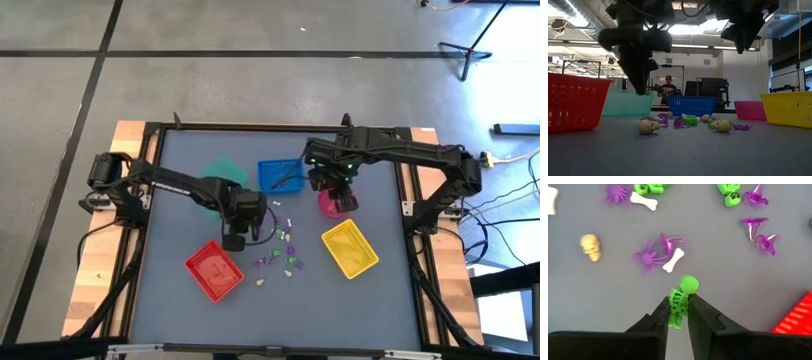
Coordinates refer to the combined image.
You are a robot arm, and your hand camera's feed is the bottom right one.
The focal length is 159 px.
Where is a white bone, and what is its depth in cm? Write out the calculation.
Location: (673, 260)
Edge pixels: (666, 270), (681, 250)
Apparent size = √((681 - 666)² + (270 - 250)²) = 25 px
Actual size ≈ 2.5 cm
Distance from the camera = focal length · actual size / apparent size = 159 · 2.5 / 25 = 15.9 cm
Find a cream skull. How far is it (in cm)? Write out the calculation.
Location: (591, 247)
Edge pixels: (586, 234), (597, 260)
Apparent size = √((597 - 586)² + (260 - 234)²) = 28 px
Actual size ≈ 2.6 cm
Distance from the camera = focal length · actual size / apparent size = 159 · 2.6 / 28 = 14.8 cm
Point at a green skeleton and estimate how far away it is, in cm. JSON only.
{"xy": [677, 305], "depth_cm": 9.9}
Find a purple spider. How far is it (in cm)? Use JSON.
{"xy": [647, 257], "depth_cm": 15.4}
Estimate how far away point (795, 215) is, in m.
0.16
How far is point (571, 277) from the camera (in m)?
0.16
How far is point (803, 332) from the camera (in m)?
0.14
